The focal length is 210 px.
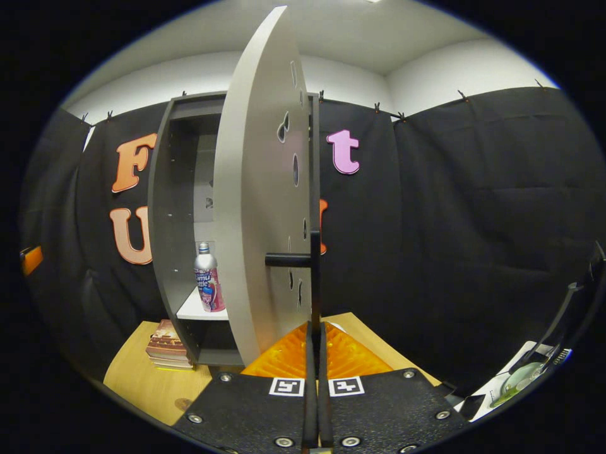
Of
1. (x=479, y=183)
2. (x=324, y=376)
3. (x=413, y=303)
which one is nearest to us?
(x=324, y=376)

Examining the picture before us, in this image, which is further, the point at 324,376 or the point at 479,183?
the point at 479,183

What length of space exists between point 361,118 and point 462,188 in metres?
0.263

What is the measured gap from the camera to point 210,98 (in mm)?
148

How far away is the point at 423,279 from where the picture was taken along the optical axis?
341mm

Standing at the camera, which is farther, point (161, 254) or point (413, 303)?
point (413, 303)

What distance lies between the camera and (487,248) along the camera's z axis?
0.222 m

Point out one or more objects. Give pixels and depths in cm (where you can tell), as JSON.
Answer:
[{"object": "black door handle", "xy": [314, 277]}, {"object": "bottle", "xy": [207, 287], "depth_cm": 16.2}]

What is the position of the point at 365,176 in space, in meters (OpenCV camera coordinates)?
(0.121, -0.113, 0.370)

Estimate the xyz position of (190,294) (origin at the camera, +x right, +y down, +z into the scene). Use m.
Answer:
(-0.134, 0.088, 0.199)

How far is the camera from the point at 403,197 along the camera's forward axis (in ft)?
1.292

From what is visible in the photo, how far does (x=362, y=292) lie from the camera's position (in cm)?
38.0

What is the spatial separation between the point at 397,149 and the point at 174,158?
433mm

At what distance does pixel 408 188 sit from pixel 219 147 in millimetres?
410

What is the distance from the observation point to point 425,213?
347 millimetres

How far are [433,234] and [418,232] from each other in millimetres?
39

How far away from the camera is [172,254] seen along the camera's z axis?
17.3 centimetres

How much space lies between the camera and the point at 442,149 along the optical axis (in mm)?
294
